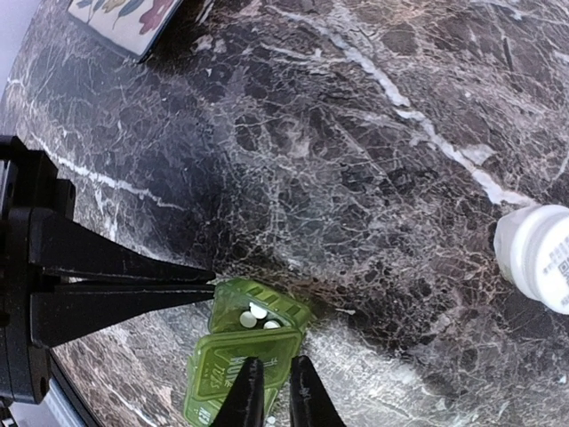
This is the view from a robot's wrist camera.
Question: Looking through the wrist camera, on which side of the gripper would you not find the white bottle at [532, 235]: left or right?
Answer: left

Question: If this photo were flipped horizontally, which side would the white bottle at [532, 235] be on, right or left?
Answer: left

